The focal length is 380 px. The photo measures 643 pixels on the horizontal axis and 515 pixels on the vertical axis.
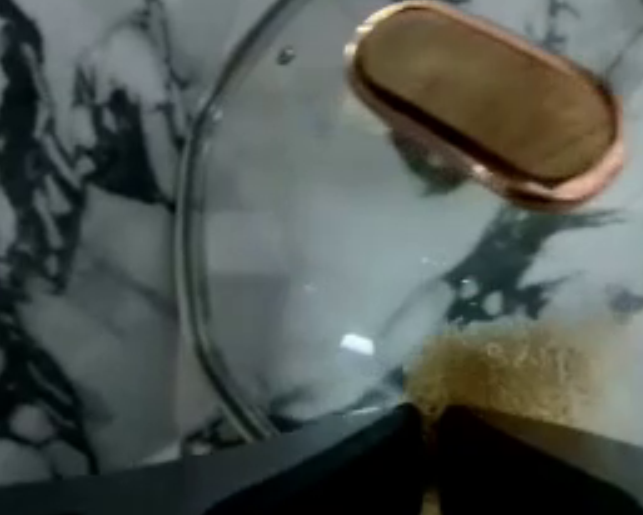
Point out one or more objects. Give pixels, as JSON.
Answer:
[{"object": "glass pot lid", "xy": [376, 263]}]

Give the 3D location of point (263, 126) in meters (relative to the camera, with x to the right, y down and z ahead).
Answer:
(-0.031, -0.067, 0.193)

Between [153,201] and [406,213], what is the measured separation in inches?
4.87

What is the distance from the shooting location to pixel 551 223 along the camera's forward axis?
124 millimetres

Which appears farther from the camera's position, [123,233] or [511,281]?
[123,233]

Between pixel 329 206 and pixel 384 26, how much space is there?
91 millimetres

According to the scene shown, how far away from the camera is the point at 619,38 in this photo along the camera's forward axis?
114 mm

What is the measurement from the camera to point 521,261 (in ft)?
0.42

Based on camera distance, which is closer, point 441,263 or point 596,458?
point 596,458

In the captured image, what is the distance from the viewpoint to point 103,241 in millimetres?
166

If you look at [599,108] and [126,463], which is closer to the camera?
[599,108]

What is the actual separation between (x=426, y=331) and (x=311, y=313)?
0.05 m

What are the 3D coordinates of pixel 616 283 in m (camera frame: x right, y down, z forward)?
(0.106, 0.012, 0.110)

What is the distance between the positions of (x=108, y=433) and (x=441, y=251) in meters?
0.17

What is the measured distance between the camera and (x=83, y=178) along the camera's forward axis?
0.16m

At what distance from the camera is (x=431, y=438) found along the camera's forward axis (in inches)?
4.12

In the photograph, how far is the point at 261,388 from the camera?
0.18 m

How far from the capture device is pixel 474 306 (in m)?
0.14
